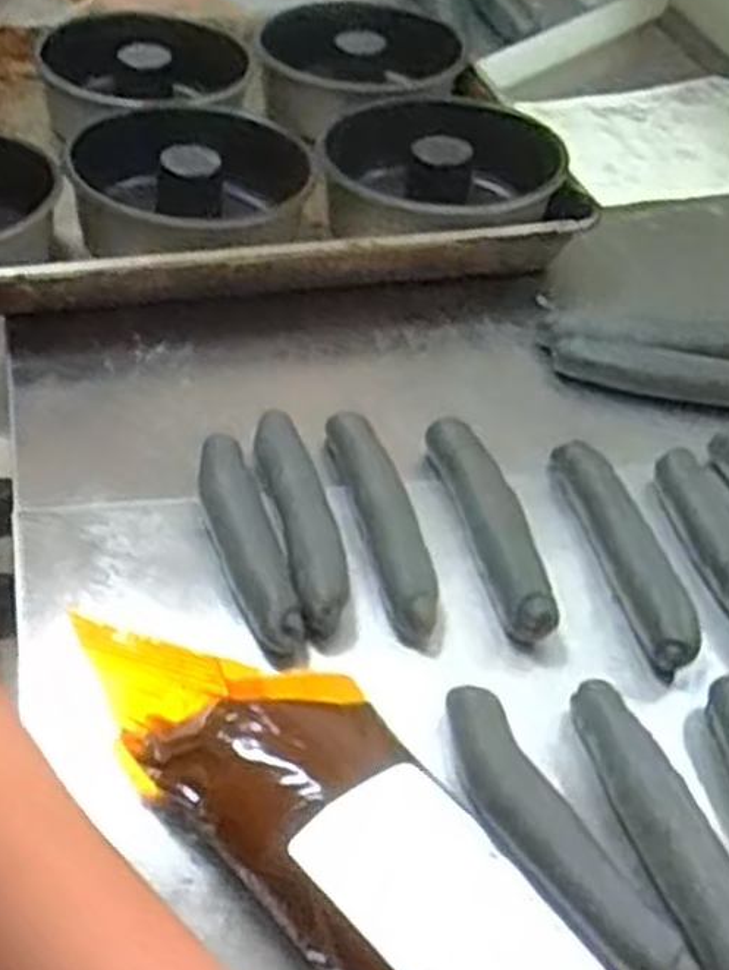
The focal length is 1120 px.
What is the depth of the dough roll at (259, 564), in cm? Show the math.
Endpoints: (208, 437), (293, 666)
Actual span ≈ 12.7 cm
Apparent span = √((293 − 208)² + (666 − 437)²) = 244 px
Depth = focal length × actual span / apparent span = 1120 × 12.7 / 244 = 58.3 cm
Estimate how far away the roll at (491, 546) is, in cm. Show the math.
Endpoints: (445, 418), (545, 640)
Actual span ≈ 13.1 cm
Apparent span = √((545 − 445)² + (640 − 418)²) = 243 px
Depth = focal length × actual span / apparent span = 1120 × 13.1 / 243 = 60.4 cm
